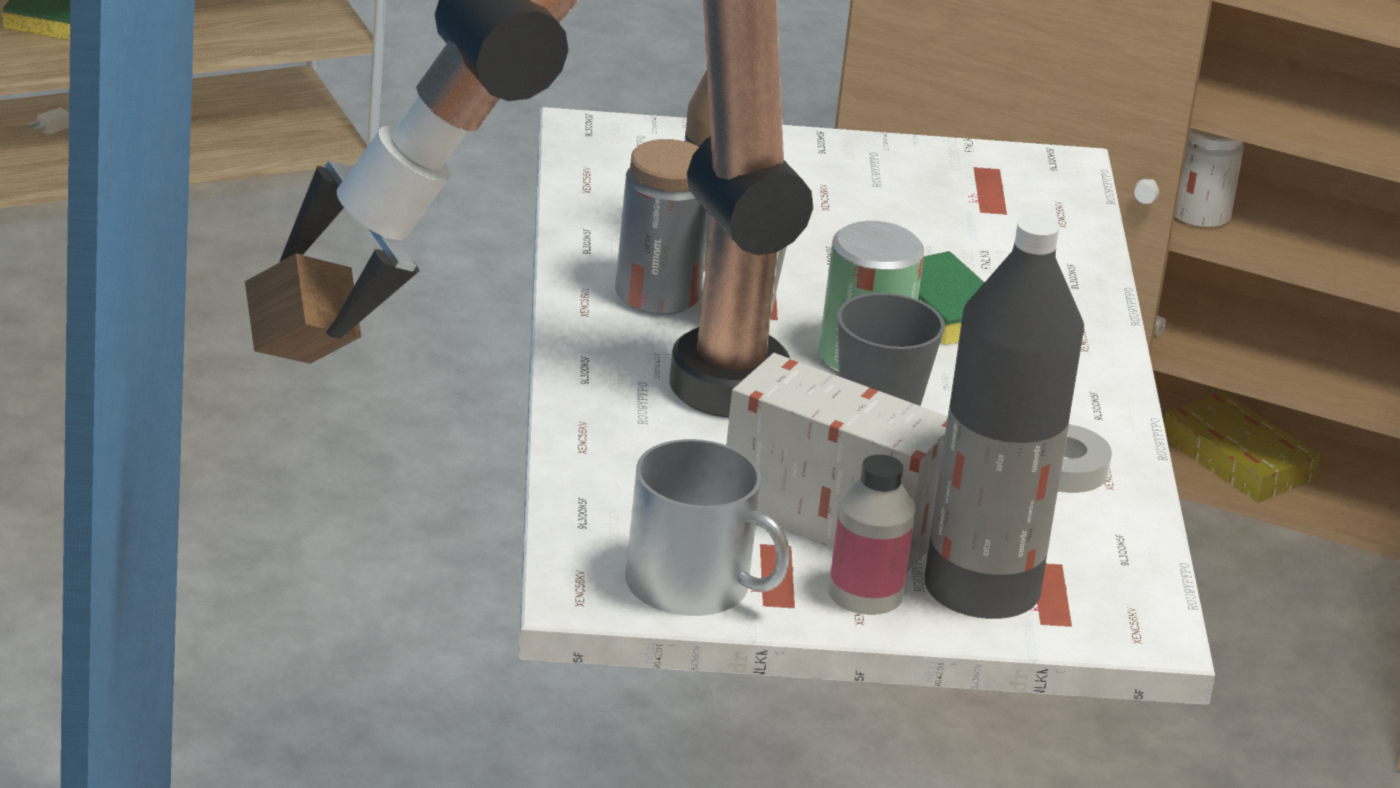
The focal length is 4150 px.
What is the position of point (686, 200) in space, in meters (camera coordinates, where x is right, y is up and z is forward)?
(-0.011, 0.155, 3.337)

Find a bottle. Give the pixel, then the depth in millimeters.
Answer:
(872,539), 3024 millimeters

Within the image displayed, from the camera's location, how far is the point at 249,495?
4662 millimetres

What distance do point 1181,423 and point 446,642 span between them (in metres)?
0.967

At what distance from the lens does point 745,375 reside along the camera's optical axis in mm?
3262

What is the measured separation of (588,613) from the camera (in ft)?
9.934

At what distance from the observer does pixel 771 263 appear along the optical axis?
10.598 ft

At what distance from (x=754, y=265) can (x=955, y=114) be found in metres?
1.508

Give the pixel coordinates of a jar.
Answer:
(660,231)

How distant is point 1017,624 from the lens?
3066mm

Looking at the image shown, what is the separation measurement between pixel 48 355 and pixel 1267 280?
143.4 cm

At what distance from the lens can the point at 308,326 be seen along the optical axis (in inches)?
119.87

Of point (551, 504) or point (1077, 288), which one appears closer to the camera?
point (551, 504)

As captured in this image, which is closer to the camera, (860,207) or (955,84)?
(860,207)

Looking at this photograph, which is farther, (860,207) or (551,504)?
(860,207)

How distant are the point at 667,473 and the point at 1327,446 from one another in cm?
201.8

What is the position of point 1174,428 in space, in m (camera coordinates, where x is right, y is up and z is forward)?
(0.559, -0.041, 4.894)

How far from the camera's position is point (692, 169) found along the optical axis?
3220mm

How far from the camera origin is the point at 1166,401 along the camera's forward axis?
4989 mm
